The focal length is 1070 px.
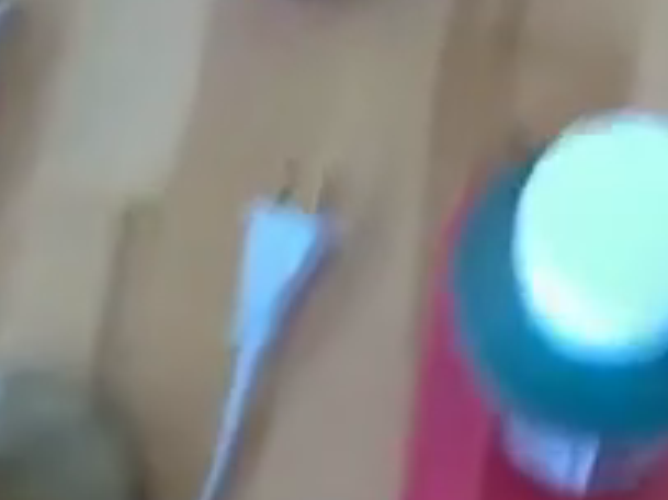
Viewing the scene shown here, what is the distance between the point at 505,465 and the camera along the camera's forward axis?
28.1 cm

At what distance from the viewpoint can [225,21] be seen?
0.34m

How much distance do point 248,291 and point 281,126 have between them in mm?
55

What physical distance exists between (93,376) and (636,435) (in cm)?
20.1

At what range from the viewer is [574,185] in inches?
5.22

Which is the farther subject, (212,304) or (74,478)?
(212,304)

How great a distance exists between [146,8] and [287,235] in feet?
0.32

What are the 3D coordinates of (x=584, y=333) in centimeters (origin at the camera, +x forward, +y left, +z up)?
(13.0, -3.1, -1.0)

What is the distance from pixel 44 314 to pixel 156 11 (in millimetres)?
99

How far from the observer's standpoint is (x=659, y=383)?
14.5 cm

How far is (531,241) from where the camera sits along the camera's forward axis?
0.13m

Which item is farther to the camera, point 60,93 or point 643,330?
point 60,93

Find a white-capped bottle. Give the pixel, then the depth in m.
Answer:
(610,294), 0.128 m

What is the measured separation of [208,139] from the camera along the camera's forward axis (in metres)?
0.33

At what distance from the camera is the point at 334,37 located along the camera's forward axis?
33.0cm

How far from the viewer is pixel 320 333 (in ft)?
1.00

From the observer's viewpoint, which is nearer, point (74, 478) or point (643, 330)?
point (643, 330)

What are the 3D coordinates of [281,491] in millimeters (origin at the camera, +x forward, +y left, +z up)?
(294, 14, -67)
